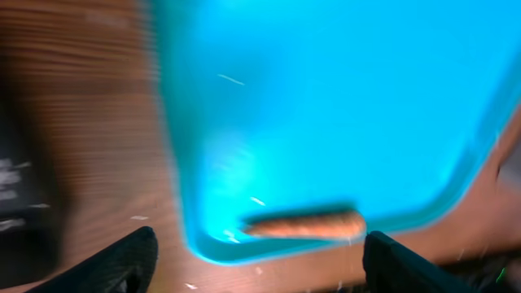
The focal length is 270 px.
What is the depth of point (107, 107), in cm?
16.5
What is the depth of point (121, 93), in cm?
16.3
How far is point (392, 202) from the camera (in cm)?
28.7
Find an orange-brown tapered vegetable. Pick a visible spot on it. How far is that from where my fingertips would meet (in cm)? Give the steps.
Where the fingertips would meet: at (258, 241), depth ≈ 9.5 cm
Orange-brown tapered vegetable: at (340, 225), depth ≈ 24.6 cm
Forward = object depth - fingertip depth = 24.6 - 9.5 = 15.1 cm
Right of the fingertips ≈ 7.5 cm
Down from the fingertips ≈ 3.9 cm
Total distance = √(forward² + right² + down²) = √(15.1² + 7.5² + 3.9²) = 17.3 cm
